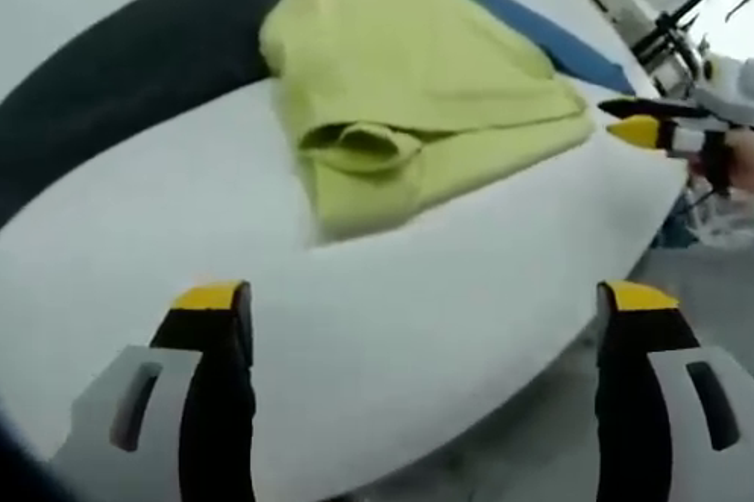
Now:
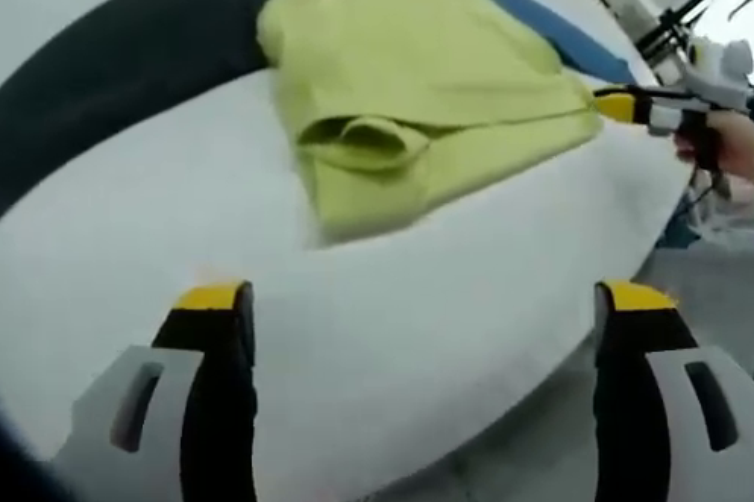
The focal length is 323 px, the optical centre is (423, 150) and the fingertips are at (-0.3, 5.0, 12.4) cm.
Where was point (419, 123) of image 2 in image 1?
[413, 129]
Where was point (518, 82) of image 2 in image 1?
[510, 88]
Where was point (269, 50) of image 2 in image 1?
[271, 61]
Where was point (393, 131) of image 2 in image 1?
[386, 136]
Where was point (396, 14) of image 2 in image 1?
[392, 24]
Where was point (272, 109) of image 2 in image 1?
[274, 116]
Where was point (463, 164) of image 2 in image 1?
[456, 167]
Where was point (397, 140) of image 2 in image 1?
[390, 144]
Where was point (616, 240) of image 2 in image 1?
[610, 240]
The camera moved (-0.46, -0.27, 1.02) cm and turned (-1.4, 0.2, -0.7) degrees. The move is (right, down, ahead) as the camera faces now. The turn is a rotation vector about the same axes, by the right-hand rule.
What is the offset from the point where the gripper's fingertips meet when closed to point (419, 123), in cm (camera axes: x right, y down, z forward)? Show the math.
In image 1: (413, 129)
Lens distortion: small
Corrected for the turn = (413, 129) rotated by (1.4, -0.2, 0.7) degrees = (412, 121)
Disparity in x = 412 - 419 = -7 px, too small to triangulate
Estimated depth ≈ 20.1 cm
Right of the camera = (x - centre x) * depth / focal length = (419 - 423) * 20.1 / 323 = -0.2 cm
Down from the camera = (y - centre y) * depth / focal length = (123 - 150) * 20.1 / 323 = -1.7 cm
From the fingertips = (right, down, depth) - fingertips = (-0.2, -1.7, 20.1) - (-0.3, 5.0, 12.4) = (0.1, -6.7, 7.7) cm
Between the fingers? no
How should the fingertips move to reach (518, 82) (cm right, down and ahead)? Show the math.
In image 1: (510, 88)
Lens distortion: small
Corrected for the turn = (510, 88) rotated by (1.4, -0.2, 0.7) degrees = (510, 81)
Disparity in x = 510 - 518 = -8 px, too small to triangulate
Estimated depth ≈ 28.3 cm
Right of the camera ≈ 8.7 cm
Down from the camera ≈ -6.3 cm
From the fingertips = (right, down, depth) - fingertips = (8.7, -6.3, 28.3) - (-0.3, 5.0, 12.4) = (9.0, -11.3, 15.9) cm
Between the fingers? no
